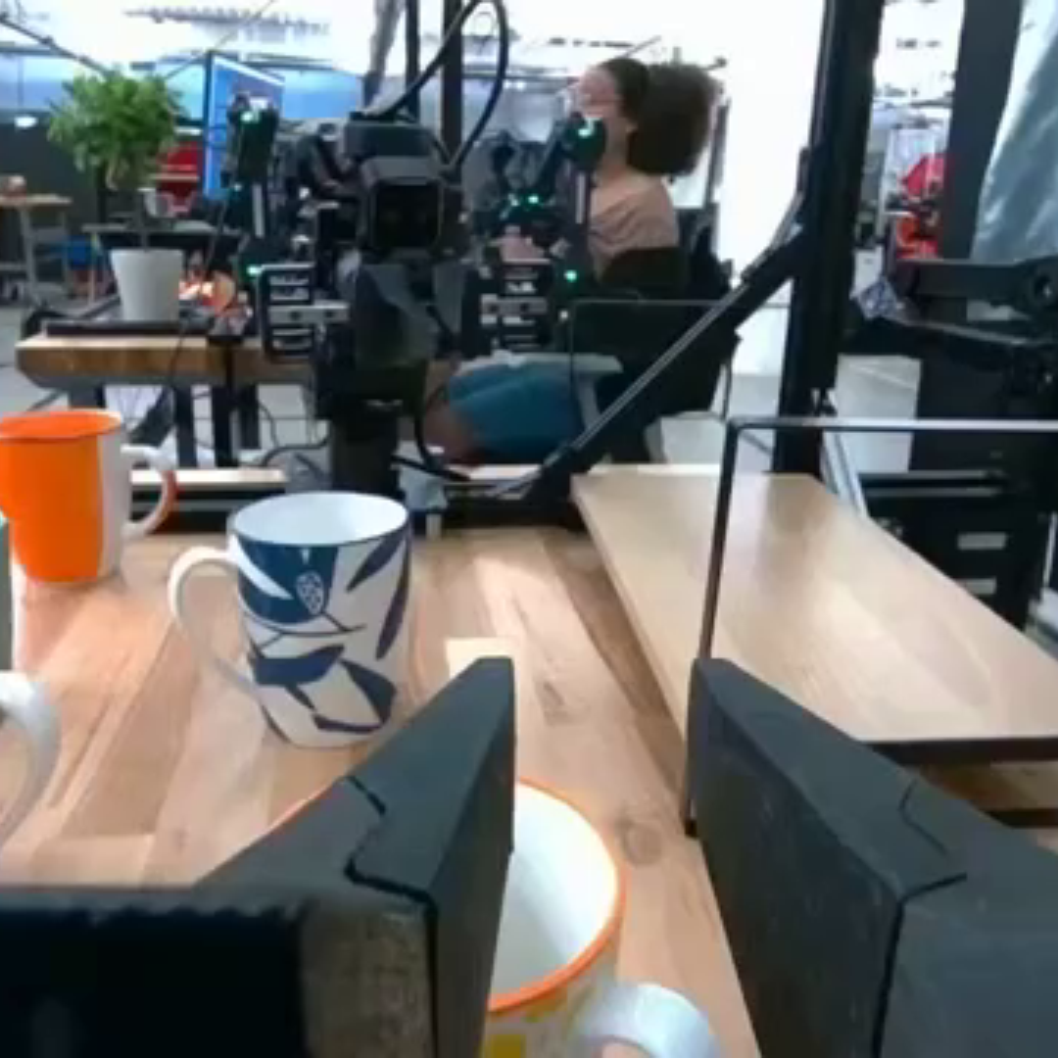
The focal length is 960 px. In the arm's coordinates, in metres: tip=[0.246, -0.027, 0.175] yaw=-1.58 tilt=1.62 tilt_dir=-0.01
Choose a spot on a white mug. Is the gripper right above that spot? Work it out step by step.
White mug: at (562, 1009)
Going straight down, the gripper lands: below the picture
Error right in the picture ~ -0.002 m
Error up in the picture ~ 0.050 m
Picture right, in the arm's axes = (cos(yaw), sin(yaw)) = (cos(-1.58), sin(-1.58)) = (-0.009, -1.000)
Picture up, in the arm's axes = (-sin(yaw), cos(yaw)) = (1.000, -0.009)
Move = error right * picture right + error up * picture up = -0.002 * (-0.009, -1.000) + 0.050 * (1.000, -0.009) = (0.050, 0.002) m
Goal = tip + move = (0.246, -0.027) + (0.050, 0.002) = (0.296, -0.025) m
Length of the move = sqrt(0.050**2 + 0.002**2) = 0.050 m
Lined up (within 0.02 m)? 0.050 >= 0.02, so no
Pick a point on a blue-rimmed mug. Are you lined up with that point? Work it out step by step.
Blue-rimmed mug: at (315, 553)
Going straight down, the gripper lands: below the picture
Error right in the picture ~ -0.103 m
Error up in the picture ~ 0.293 m
Picture right, in the arm's axes = (cos(yaw), sin(yaw)) = (cos(-1.58), sin(-1.58)) = (-0.009, -1.000)
Picture up, in the arm's axes = (-sin(yaw), cos(yaw)) = (1.000, -0.009)
Move = error right * picture right + error up * picture up = -0.103 * (-0.009, -1.000) + 0.293 * (1.000, -0.009) = (0.294, 0.100) m
Goal = tip + move = (0.246, -0.027) + (0.294, 0.100) = (0.540, 0.073) m
Length of the move = sqrt(0.294**2 + 0.100**2) = 0.311 m
Lined up (within 0.02 m)? 0.311 >= 0.02, so no
